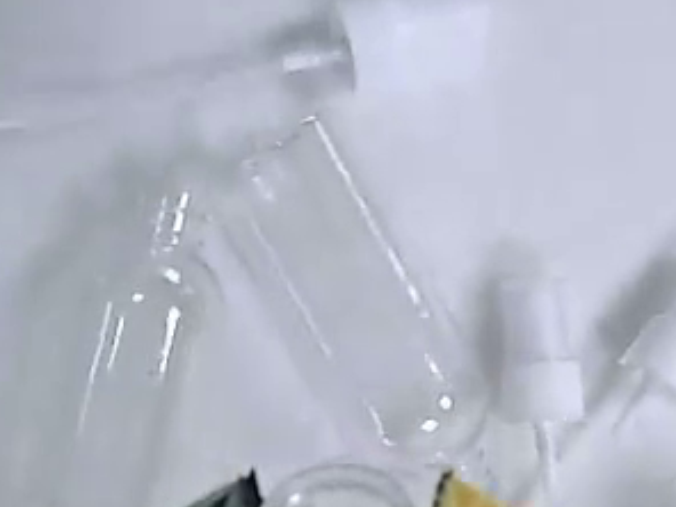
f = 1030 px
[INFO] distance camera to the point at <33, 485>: 280 mm.
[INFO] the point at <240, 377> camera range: 287 mm.
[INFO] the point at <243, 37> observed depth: 301 mm.
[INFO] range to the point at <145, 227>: 292 mm.
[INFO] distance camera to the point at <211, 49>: 300 mm.
